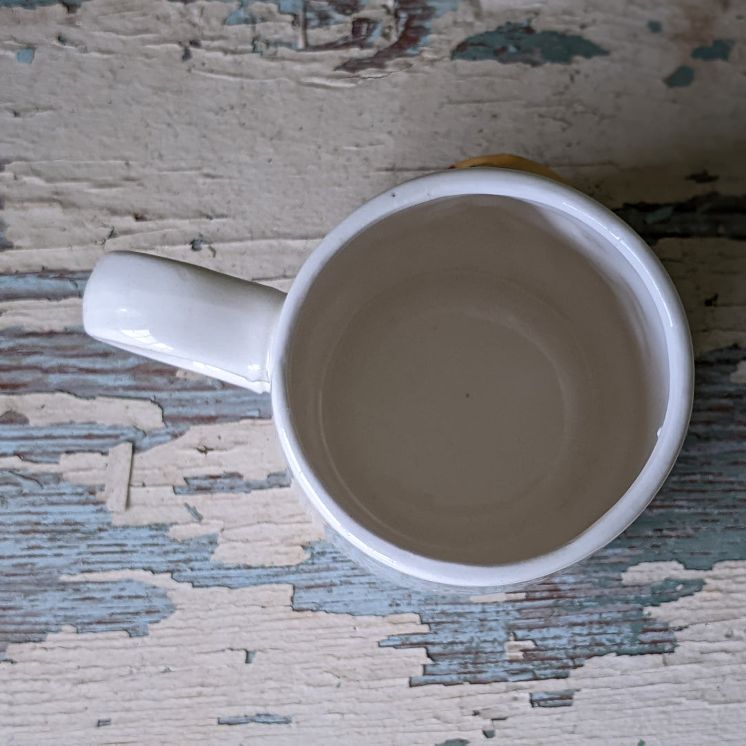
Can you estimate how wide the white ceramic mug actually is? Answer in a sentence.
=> Side to side, the width of the white ceramic mug is about 9.1 centimeters.
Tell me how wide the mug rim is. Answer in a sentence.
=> Side to side, the width of the mug rim is about 7.6 centimeters.
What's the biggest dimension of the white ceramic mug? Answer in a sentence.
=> The length of the white ceramic mug is about 13.2 centimeters.
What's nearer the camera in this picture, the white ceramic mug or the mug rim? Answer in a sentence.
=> In this photo, of the white ceramic mug and the mug rim, the one closer to the camera is the mug rim.
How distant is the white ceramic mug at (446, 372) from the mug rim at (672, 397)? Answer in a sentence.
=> Measured in 3D, the distance from the mug rim at (672, 397) to the white ceramic mug at (446, 372) is 6.6 centimeters.
